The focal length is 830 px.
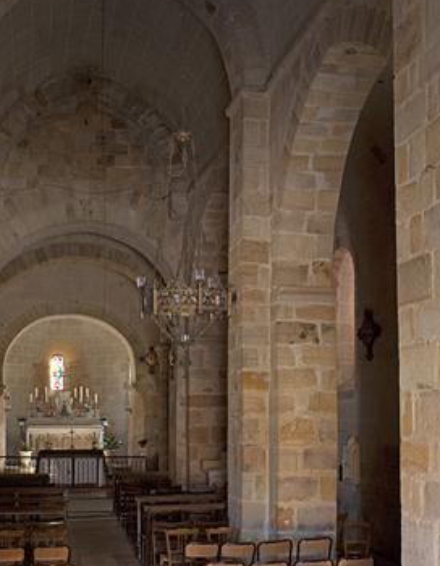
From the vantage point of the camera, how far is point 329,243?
34.1ft

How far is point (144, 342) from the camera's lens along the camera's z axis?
73.2ft

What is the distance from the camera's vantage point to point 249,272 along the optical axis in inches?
408

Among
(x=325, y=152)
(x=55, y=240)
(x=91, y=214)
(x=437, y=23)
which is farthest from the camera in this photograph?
(x=55, y=240)

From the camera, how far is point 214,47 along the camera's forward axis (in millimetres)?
12742

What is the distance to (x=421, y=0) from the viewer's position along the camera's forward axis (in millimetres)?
5660

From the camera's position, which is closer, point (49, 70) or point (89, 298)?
point (49, 70)

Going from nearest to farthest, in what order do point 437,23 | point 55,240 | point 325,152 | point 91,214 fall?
point 437,23, point 325,152, point 91,214, point 55,240

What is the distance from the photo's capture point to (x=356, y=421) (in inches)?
541

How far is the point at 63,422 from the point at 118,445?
5.98 feet

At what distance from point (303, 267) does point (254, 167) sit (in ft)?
4.66

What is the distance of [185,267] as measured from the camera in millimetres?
16225

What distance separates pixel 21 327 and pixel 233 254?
13.1 meters

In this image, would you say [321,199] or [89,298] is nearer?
[321,199]

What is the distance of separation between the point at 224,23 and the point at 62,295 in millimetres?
13276

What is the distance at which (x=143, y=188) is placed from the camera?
1699 centimetres

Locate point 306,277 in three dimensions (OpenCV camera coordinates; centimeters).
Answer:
(106, -6, 1031)

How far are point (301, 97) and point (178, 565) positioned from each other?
17.7 ft

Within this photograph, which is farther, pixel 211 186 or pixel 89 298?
pixel 89 298

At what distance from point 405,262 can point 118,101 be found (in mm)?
11812

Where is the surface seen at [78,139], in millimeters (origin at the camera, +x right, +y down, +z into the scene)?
(-2825, -2840, 16718)

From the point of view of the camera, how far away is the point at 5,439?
80.5 feet

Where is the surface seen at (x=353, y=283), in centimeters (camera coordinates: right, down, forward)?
(231, 3, 1465)
